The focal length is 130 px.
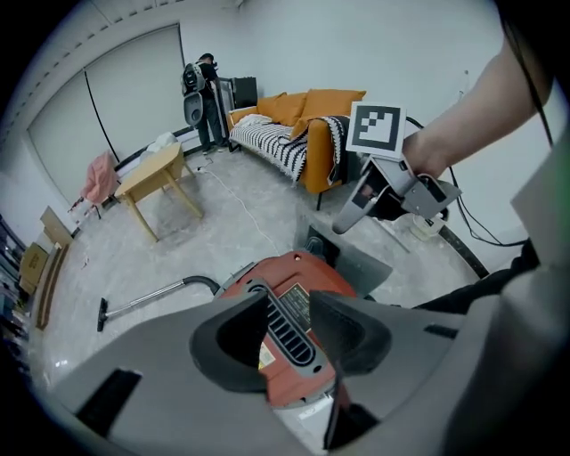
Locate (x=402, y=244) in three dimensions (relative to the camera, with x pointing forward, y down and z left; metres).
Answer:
(0.703, 0.110, -0.729)

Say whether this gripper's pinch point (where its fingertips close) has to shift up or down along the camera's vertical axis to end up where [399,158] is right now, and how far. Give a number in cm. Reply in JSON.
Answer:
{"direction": "up", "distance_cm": 12.8}

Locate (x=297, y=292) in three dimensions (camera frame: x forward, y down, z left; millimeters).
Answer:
(180, 93, -13)

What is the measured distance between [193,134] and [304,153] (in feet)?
8.752

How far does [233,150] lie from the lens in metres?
1.760

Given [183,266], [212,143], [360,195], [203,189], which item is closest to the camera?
[360,195]

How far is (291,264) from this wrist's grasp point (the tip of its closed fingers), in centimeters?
10.1

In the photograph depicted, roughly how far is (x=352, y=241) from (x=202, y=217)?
1.050 meters

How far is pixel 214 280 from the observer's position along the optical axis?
0.625 meters

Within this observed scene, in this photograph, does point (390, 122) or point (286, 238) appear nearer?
point (390, 122)

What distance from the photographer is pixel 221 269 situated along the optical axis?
663 millimetres

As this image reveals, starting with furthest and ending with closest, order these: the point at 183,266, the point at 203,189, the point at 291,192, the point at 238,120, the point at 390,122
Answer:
the point at 238,120 > the point at 203,189 > the point at 291,192 > the point at 183,266 > the point at 390,122

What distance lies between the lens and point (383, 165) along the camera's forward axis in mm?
128

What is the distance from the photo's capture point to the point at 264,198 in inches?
40.33

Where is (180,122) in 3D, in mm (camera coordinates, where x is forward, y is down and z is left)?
(1753, -1991, 2028)

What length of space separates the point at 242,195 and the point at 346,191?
86.0 cm

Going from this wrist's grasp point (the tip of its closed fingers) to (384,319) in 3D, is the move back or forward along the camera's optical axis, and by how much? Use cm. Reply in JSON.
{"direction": "back", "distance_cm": 6.0}

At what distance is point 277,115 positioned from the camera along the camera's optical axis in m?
1.207

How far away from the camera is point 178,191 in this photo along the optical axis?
729 millimetres

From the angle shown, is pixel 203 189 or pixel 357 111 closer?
pixel 357 111

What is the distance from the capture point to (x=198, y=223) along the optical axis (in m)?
0.885

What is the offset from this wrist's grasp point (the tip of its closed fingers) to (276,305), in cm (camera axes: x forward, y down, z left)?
(3.3, 3.6, 2.1)

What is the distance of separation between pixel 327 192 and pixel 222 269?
0.921 m

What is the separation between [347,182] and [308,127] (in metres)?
0.378

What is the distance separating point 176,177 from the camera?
2.302 feet

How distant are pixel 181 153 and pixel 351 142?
4.189 ft

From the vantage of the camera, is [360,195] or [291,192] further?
[291,192]
